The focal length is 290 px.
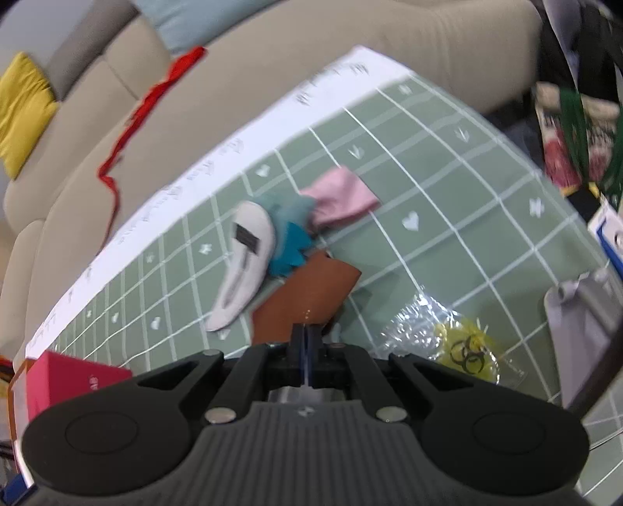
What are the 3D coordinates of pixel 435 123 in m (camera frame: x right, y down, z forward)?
(0.126, -0.136, 0.244)

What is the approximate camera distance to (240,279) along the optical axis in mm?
253

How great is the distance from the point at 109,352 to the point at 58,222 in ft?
2.312

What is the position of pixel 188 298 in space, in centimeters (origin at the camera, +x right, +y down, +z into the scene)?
(-12.5, 3.8, 29.1)

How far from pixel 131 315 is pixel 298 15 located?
2.248ft

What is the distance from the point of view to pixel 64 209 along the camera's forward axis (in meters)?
0.697

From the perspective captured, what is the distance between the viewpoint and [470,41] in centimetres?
35.8

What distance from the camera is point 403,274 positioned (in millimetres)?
208

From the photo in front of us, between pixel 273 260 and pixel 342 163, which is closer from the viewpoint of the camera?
pixel 273 260

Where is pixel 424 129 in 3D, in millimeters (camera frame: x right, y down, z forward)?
(114, -129, 248)

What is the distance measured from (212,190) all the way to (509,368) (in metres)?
0.355

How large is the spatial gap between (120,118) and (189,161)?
72.5 cm

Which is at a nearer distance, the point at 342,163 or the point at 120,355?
the point at 342,163

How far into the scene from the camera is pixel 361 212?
23.7 centimetres

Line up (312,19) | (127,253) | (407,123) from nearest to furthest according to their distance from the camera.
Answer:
(407,123) → (127,253) → (312,19)

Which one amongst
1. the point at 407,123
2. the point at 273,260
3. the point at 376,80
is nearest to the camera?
the point at 273,260

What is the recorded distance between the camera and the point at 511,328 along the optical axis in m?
0.159

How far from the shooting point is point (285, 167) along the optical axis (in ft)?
0.995

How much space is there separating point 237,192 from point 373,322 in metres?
0.211

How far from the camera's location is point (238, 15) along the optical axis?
0.589 metres

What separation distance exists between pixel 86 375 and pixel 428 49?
0.669 meters

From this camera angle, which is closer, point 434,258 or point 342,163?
point 434,258

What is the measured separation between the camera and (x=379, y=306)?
207 mm
